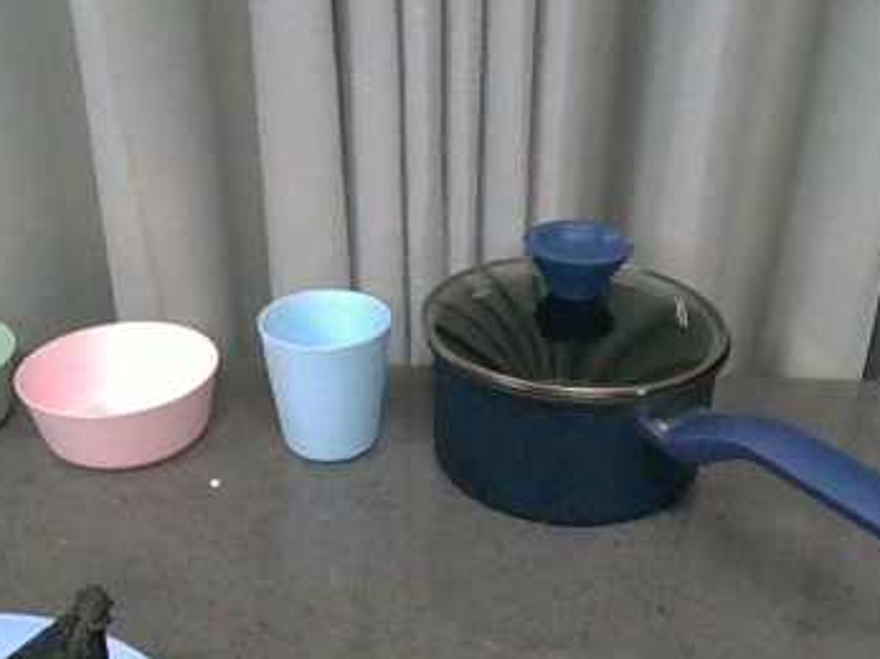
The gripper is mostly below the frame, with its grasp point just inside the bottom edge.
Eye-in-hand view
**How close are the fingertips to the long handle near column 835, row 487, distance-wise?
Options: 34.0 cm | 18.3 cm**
34.0 cm

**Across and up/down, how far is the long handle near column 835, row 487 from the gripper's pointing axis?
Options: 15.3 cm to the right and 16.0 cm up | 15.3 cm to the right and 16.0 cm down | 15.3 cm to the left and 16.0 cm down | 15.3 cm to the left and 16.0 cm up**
15.3 cm to the right and 16.0 cm down

